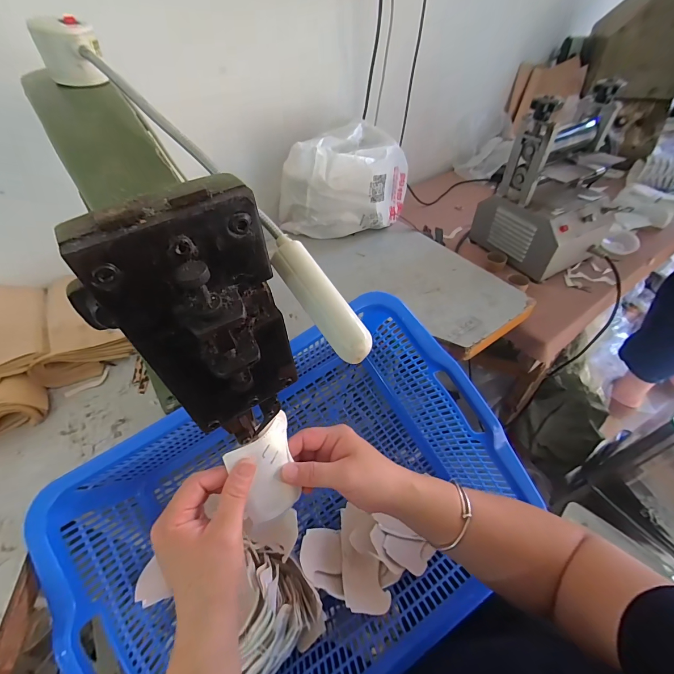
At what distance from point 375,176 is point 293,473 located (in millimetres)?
570

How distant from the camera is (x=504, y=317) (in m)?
0.552

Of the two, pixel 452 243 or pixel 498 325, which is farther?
pixel 452 243

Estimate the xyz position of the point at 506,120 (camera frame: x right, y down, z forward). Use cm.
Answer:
(51.9, -66.4, 100.3)

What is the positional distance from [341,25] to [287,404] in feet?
2.394

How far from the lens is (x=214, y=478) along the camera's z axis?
0.886 feet

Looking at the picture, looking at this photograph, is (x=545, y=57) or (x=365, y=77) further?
(x=545, y=57)

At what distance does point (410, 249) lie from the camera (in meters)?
0.691

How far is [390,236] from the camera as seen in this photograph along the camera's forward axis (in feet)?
2.408

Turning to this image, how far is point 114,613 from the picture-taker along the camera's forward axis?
1.284ft

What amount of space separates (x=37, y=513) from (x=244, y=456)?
0.283 meters

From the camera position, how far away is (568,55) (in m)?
0.972

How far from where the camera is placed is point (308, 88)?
661mm

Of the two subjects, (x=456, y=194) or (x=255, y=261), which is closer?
(x=255, y=261)

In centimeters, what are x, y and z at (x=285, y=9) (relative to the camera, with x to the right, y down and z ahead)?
(-9.1, -57.3, 57.3)

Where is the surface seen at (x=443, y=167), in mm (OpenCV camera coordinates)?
(344, -549, 1057)

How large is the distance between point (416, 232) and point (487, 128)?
56.2 centimetres

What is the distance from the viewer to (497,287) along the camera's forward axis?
23.49 inches

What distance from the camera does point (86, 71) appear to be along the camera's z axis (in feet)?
0.753

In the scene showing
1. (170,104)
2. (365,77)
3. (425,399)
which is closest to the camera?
(425,399)

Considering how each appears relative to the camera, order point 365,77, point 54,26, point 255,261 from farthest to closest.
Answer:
point 365,77
point 54,26
point 255,261

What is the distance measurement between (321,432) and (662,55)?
4.192 feet

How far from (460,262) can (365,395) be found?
323mm
